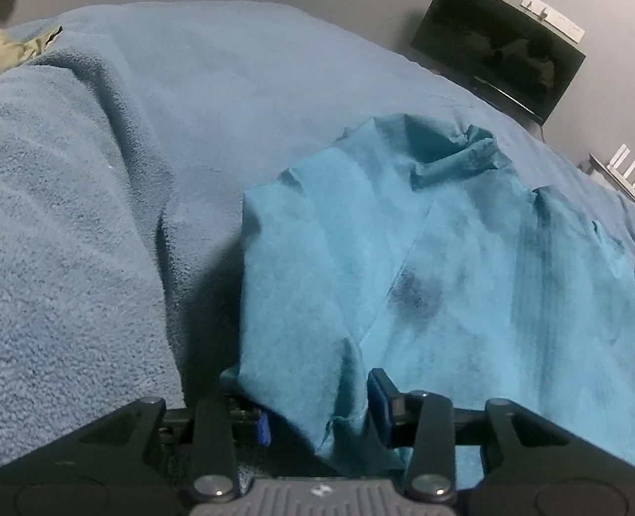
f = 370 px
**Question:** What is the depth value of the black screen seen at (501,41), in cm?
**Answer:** about 138.3 cm

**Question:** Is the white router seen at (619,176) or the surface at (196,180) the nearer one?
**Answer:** the surface at (196,180)

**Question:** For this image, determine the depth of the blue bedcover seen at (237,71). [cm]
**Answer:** about 40.4 cm

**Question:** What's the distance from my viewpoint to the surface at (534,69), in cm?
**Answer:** about 138.2 cm

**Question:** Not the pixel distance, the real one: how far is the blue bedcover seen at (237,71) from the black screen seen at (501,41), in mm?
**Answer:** about 1614 mm

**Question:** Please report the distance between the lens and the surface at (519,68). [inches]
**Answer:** about 55.7 in

